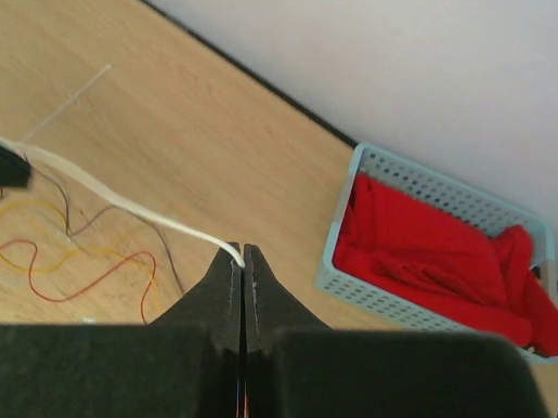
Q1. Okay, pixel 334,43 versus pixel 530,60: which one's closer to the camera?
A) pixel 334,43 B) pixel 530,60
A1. B)

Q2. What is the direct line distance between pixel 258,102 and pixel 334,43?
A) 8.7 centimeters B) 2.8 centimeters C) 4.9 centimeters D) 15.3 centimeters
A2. D)

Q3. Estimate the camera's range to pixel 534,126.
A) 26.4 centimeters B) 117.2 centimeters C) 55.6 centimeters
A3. C)

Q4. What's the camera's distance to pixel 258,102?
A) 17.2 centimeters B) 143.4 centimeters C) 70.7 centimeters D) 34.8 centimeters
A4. C)

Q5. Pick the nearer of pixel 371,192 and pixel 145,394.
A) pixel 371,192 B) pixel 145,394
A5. B)

